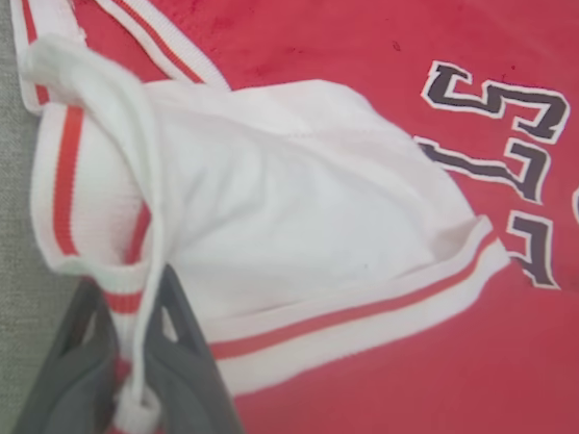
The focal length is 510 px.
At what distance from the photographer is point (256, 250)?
0.112 metres

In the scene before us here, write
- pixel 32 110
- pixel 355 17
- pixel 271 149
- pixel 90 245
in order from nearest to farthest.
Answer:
pixel 90 245, pixel 271 149, pixel 32 110, pixel 355 17

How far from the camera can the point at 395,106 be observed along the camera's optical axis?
0.215 m

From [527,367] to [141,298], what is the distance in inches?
6.41

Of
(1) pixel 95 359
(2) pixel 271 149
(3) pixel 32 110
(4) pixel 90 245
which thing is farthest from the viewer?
(3) pixel 32 110

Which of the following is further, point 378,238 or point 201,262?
point 378,238

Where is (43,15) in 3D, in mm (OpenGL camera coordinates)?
(-81, 68, -159)

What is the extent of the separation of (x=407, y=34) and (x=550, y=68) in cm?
7.7

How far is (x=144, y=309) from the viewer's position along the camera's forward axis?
8.2cm

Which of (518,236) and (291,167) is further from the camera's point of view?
(518,236)

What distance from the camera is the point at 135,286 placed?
8.6cm

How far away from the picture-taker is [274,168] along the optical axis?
120 mm

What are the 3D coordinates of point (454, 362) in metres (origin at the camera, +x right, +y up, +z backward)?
(0.054, -0.049, -0.188)

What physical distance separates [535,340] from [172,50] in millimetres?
165

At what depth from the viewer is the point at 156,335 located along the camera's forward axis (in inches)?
3.10

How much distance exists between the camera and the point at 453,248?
0.526 feet

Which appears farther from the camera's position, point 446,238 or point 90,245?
point 446,238

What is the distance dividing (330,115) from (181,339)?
111mm

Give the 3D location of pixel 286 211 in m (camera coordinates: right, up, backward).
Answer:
(-0.001, 0.001, -0.118)

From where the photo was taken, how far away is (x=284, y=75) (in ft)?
0.636

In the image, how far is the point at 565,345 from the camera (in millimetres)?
213

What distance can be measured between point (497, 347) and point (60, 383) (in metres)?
0.168
